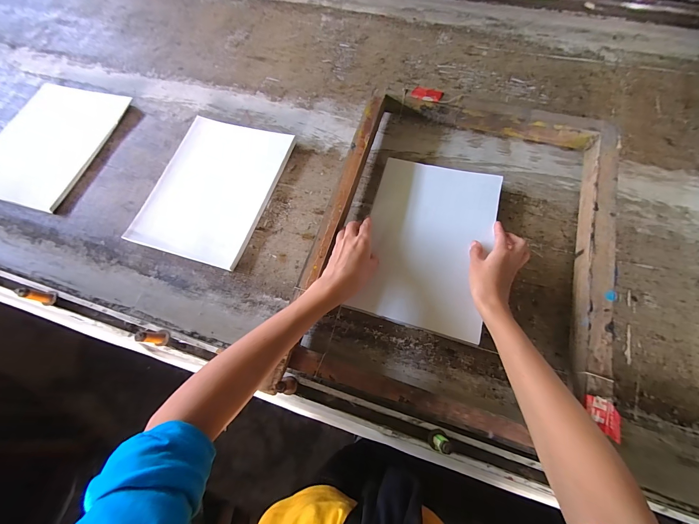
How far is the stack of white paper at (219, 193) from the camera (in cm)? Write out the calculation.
Opposite edges: (240, 125), (176, 255)
Actual span ≈ 25.5 cm
Apparent span = √((240 - 176)² + (255 - 125)²) = 145 px
Focal length ≈ 300 px
Distance = focal length × actual span / apparent span = 300 × 25.5 / 145 = 52.8 cm
